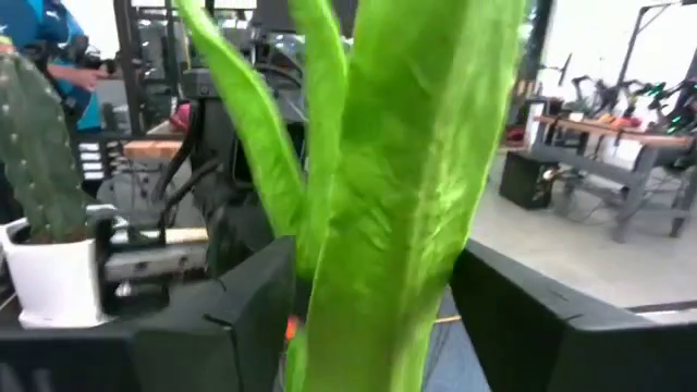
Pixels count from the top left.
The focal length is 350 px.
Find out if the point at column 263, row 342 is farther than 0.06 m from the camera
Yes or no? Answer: yes
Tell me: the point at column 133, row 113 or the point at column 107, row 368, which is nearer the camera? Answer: point at column 107, row 368
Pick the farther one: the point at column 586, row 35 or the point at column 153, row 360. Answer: point at column 586, row 35
